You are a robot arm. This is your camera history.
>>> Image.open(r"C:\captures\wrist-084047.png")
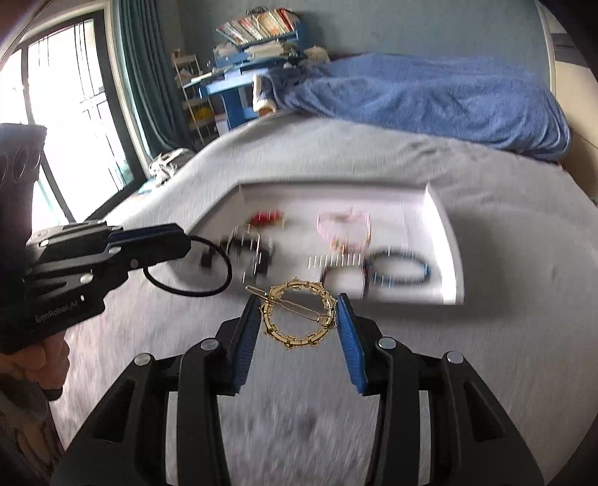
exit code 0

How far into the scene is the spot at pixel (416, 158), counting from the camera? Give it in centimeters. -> 43.1 centimetres
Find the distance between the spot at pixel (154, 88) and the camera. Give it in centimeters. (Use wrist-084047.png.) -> 130.2 centimetres
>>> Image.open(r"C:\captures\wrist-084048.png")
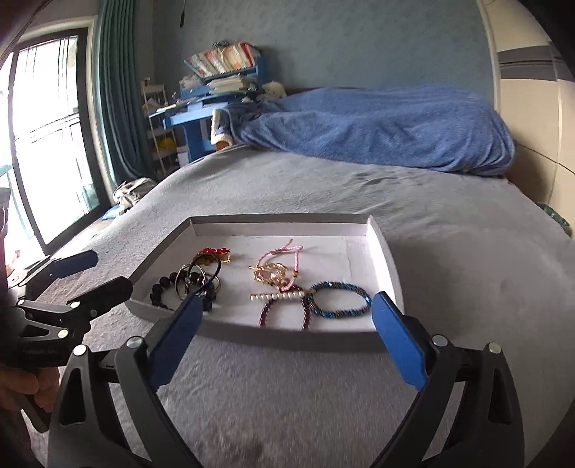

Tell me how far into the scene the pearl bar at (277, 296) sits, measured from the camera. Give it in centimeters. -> 22.5 centimetres
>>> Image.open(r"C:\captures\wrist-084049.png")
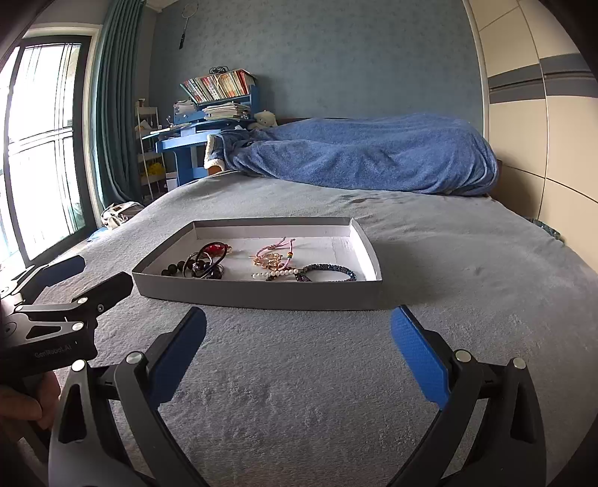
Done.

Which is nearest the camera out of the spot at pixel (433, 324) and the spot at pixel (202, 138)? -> the spot at pixel (433, 324)
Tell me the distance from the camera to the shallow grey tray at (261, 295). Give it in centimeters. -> 22.4 centimetres
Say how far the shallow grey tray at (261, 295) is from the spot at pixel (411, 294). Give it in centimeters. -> 17.3 centimetres
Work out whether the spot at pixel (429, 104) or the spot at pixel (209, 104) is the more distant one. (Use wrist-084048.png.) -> the spot at pixel (209, 104)
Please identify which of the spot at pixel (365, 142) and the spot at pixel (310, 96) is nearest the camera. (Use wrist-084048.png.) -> the spot at pixel (365, 142)
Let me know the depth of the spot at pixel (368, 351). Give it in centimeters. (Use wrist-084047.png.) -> 7.5 centimetres
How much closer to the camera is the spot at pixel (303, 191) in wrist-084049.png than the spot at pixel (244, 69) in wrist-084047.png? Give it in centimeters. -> 35.7 centimetres
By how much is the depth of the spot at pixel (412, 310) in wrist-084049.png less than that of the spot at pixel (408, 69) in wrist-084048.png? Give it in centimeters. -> 85.2 centimetres
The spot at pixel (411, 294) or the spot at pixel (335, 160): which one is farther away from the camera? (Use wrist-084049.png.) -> the spot at pixel (335, 160)
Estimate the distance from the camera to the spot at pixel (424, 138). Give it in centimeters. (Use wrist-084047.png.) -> 57.9 centimetres
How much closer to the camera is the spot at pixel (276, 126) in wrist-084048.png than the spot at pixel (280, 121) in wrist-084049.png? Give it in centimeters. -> 71.5 centimetres
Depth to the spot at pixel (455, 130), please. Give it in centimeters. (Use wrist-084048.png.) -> 58.2 centimetres
